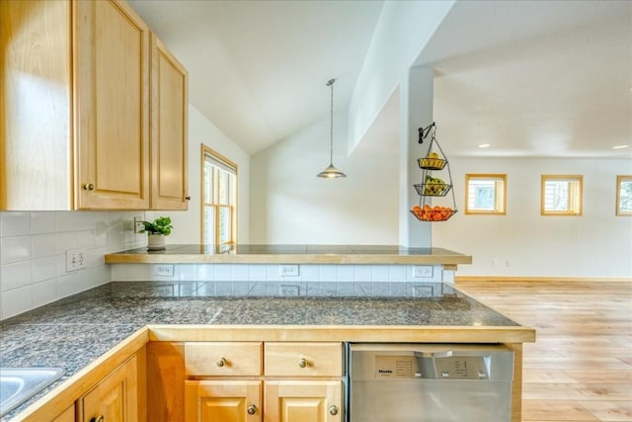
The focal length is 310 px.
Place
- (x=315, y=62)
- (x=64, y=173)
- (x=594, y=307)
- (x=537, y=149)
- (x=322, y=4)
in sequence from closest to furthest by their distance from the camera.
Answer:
(x=64, y=173)
(x=322, y=4)
(x=315, y=62)
(x=594, y=307)
(x=537, y=149)

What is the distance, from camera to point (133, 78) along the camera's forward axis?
1.38 metres

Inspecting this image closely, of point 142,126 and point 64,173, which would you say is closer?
point 64,173

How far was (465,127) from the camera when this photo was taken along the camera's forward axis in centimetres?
373

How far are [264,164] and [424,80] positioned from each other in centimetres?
404

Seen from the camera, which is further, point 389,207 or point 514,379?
point 389,207

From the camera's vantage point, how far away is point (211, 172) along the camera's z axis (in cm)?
380

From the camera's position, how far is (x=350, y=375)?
1125 millimetres

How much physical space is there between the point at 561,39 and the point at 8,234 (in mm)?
2664

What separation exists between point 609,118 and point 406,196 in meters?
2.94

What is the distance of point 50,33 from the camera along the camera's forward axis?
1.04m

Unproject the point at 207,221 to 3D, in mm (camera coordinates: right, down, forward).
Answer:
(-1287, 129, 3734)

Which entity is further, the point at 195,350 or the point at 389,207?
the point at 389,207

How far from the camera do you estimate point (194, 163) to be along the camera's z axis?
118 inches

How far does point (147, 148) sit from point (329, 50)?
215cm

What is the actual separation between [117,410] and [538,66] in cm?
276

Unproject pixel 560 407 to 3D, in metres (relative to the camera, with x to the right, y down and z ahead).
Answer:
(1.64, 1.32, 2.11)

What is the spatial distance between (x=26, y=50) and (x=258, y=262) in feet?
4.02

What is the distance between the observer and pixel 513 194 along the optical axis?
5.73 m

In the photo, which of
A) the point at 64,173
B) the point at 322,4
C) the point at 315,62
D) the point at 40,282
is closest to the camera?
the point at 64,173

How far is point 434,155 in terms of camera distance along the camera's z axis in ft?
5.88

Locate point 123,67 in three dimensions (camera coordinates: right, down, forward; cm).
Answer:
(-81, -60, 132)

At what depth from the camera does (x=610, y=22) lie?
148 cm
